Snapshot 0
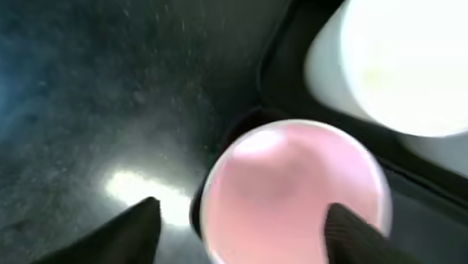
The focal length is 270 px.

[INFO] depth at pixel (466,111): 0.114 m
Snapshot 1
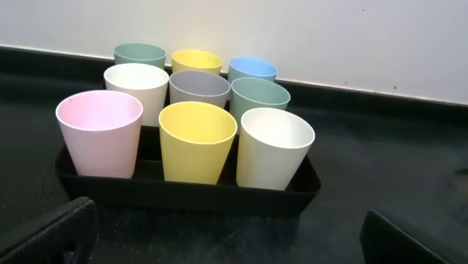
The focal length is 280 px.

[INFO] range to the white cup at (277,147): 0.255 m
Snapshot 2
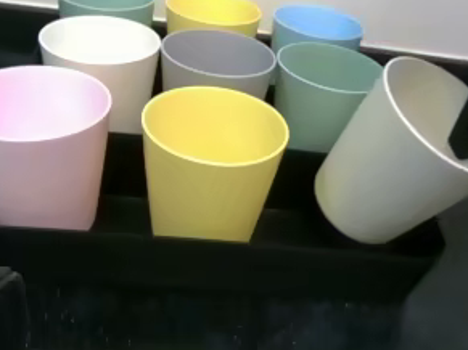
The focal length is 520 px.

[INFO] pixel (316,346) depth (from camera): 0.272 m
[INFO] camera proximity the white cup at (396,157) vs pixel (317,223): The white cup at (396,157)
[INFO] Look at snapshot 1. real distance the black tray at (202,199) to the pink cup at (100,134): 0.113 m
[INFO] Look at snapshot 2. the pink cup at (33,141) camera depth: 0.235 m
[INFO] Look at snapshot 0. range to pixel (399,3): 0.112 m
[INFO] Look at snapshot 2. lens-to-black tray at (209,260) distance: 0.269 m
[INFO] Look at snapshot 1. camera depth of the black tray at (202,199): 0.271 m
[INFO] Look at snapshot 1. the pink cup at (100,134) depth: 0.229 m
